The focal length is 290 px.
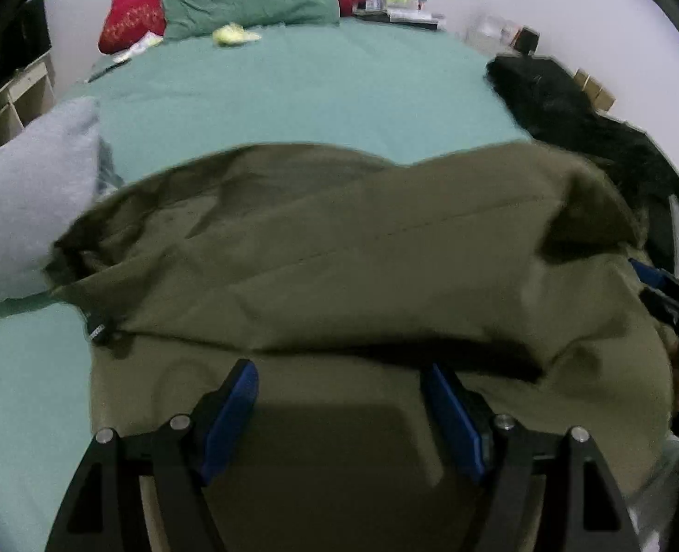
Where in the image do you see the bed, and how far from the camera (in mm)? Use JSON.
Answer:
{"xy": [296, 93], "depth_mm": 333}

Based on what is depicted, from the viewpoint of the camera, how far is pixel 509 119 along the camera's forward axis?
0.39 meters

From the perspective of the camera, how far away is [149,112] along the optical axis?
310 mm

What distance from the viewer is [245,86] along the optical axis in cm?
34.2

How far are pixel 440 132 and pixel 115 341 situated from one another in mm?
392

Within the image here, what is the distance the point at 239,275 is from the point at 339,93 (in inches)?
13.11

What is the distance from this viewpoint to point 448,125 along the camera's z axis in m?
0.33

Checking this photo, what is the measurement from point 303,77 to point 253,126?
166mm

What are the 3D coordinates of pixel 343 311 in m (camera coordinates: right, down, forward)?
(0.002, 0.014, 0.116)

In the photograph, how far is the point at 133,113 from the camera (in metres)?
0.31

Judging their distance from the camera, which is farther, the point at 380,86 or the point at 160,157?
the point at 380,86

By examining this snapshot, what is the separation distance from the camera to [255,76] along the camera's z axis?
1.201ft

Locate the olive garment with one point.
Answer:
(343,250)

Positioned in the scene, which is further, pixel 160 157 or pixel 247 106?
pixel 247 106

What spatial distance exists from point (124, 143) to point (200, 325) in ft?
1.07

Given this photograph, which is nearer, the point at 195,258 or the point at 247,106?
the point at 195,258

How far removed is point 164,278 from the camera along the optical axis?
0.466 feet

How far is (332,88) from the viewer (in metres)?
0.35

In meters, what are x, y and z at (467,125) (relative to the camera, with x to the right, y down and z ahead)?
(0.184, -0.220, 0.341)
